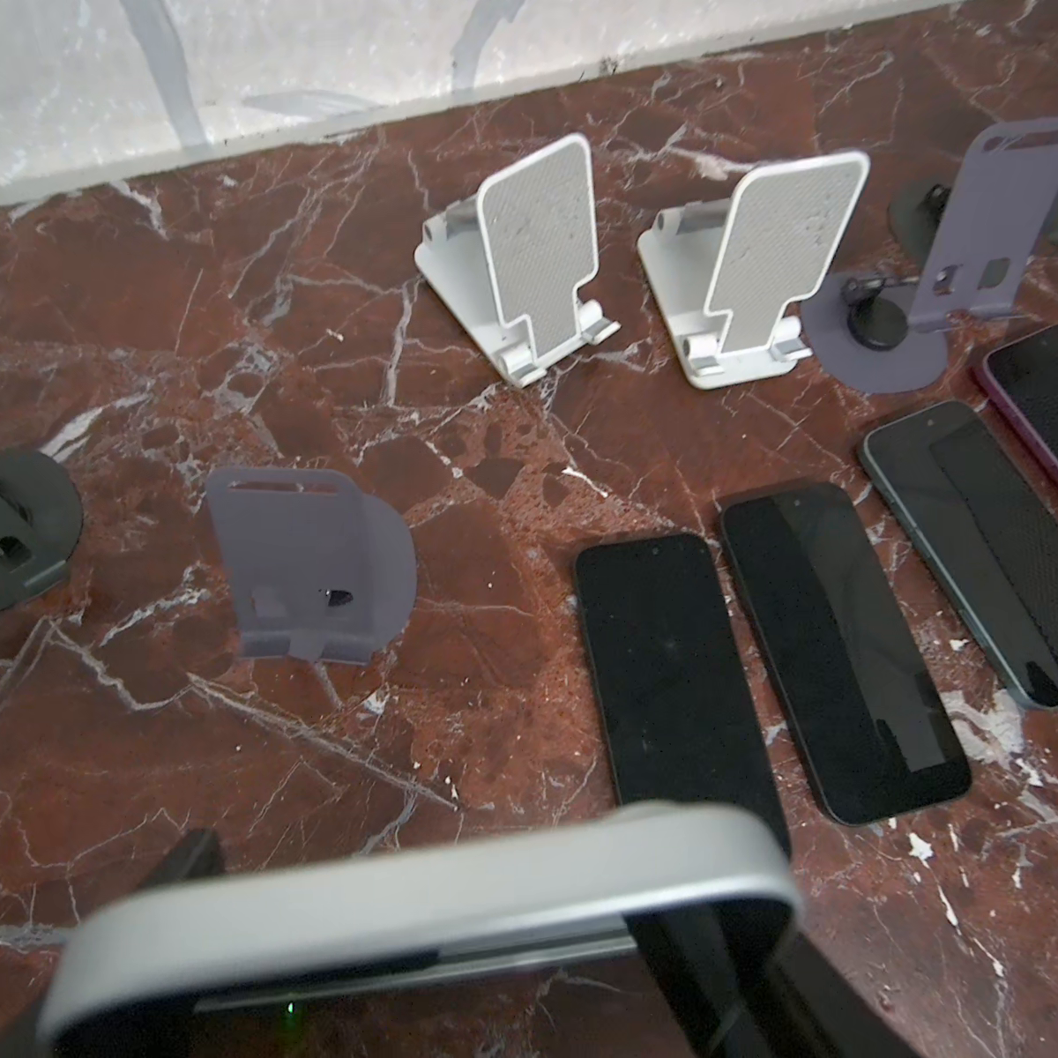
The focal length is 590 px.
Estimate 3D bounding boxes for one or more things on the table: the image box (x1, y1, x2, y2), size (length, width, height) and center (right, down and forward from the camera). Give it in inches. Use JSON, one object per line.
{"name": "white phone stand", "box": [414, 134, 619, 387], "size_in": [4.4, 2.7, 3.7], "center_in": [-0.4, -5.6, 12.7]}
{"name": "white phone stand", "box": [637, 151, 869, 389], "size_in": [4.2, 2.8, 3.8], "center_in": [4.4, -5.6, 13.2]}

